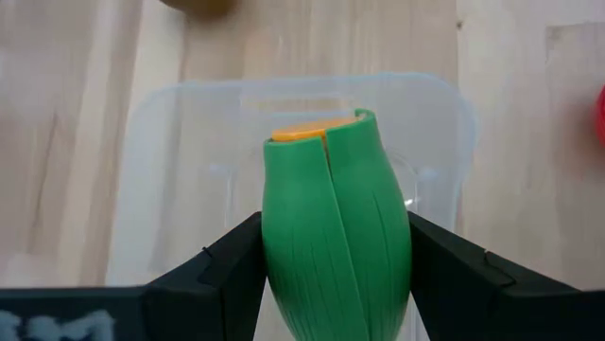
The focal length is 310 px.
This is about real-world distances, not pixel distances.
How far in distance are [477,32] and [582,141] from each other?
0.08 meters

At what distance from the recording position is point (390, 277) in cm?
7.7

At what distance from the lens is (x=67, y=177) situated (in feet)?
0.78

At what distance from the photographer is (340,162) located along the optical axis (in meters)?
0.07

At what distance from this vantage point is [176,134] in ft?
0.72

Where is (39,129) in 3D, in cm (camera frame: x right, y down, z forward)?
(-21.8, -3.5, 25.1)

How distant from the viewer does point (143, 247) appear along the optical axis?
0.21m

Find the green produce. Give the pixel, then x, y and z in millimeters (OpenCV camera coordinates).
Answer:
[336, 227], at (8, 13, 73)

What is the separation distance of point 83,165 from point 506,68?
0.30 m

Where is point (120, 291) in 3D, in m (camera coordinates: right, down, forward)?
(-0.021, 0.014, 0.035)

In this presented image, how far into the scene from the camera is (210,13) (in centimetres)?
22.8

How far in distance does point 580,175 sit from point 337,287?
0.17 meters

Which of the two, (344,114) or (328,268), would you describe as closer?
(328,268)

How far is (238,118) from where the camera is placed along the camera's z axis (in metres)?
0.21

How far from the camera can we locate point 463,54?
0.602 feet

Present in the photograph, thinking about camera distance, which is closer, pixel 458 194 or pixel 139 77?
pixel 458 194

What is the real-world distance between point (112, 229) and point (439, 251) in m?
0.23

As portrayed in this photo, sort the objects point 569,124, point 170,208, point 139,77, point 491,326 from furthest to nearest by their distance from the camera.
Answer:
point 139,77
point 170,208
point 569,124
point 491,326
